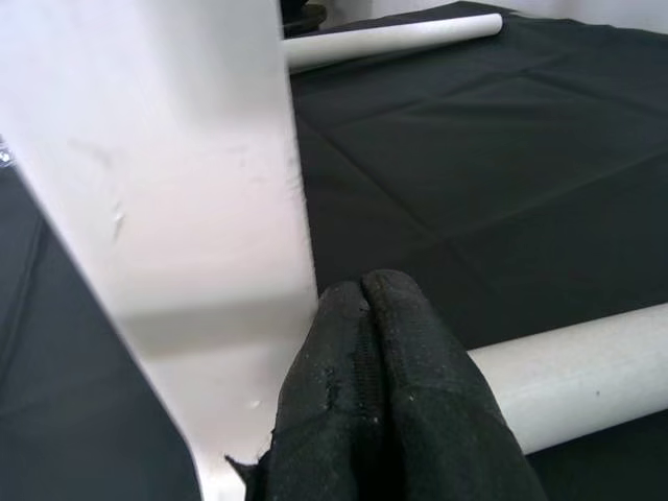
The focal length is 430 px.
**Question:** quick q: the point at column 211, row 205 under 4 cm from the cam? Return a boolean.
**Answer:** false

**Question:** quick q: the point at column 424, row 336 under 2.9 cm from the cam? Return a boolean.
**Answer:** false

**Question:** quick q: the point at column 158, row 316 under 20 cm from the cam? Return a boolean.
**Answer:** true

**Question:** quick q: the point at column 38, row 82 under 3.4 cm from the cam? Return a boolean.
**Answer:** false

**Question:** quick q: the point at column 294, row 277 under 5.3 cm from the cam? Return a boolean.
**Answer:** false

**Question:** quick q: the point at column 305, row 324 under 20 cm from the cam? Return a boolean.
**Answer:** true

